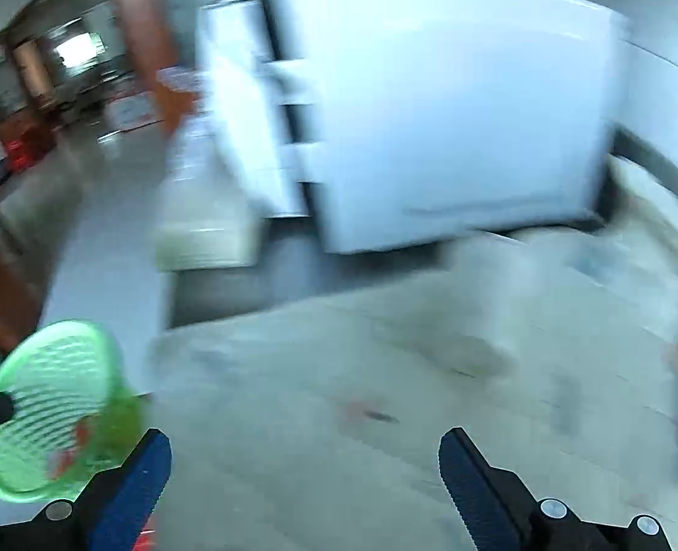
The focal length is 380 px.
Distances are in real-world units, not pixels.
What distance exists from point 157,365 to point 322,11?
0.997ft

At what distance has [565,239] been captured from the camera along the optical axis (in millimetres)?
330

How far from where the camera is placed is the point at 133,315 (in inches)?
55.80

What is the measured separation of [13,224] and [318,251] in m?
3.530

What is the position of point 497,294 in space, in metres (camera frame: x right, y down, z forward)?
(0.106, 0.010, 0.238)

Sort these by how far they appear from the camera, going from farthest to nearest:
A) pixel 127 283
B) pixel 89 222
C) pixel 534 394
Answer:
pixel 89 222
pixel 127 283
pixel 534 394

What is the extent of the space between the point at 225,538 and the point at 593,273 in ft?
1.223

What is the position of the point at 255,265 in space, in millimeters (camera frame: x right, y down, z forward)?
(-83, -10, 374)

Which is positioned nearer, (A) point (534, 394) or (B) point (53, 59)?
(A) point (534, 394)

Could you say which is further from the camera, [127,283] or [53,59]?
[53,59]

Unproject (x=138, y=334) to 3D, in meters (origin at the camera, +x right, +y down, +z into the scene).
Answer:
(-0.793, 0.215, 1.341)

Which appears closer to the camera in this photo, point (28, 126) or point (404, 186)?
point (404, 186)

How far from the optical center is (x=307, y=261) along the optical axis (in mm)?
366

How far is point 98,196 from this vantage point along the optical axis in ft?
7.762

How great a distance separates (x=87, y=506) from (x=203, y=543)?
171mm

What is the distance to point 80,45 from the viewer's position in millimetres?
3913

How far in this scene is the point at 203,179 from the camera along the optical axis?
1.227 ft

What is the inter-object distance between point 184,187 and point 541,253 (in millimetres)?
365

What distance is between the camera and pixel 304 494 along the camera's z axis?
0.205m

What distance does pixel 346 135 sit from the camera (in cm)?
28.1

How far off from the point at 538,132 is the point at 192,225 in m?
0.344

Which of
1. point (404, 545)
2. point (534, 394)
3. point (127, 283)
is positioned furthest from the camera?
point (127, 283)

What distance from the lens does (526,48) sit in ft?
0.801
